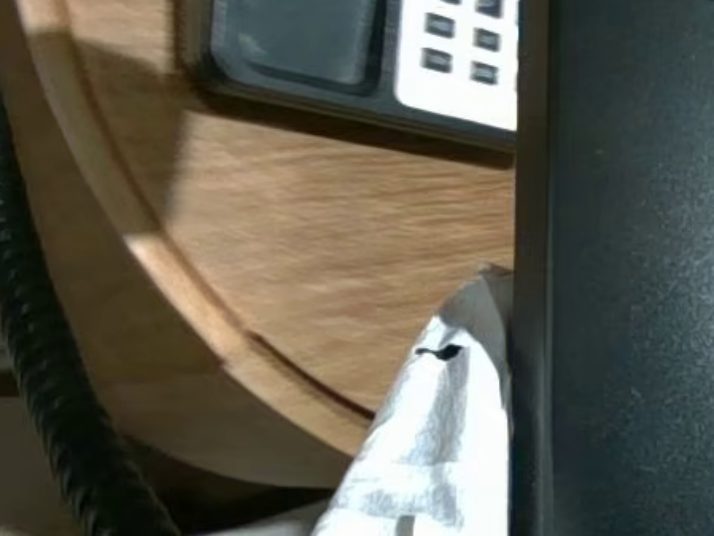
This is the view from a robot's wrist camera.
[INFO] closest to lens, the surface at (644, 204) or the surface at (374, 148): the surface at (644, 204)
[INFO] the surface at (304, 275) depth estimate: 0.387 meters
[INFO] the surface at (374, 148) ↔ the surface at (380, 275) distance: 0.050 meters
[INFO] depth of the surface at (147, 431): 0.413 meters
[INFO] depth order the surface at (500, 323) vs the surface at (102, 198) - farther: the surface at (102, 198)
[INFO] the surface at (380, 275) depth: 0.406 meters
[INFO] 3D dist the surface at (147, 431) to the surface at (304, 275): 0.089 meters
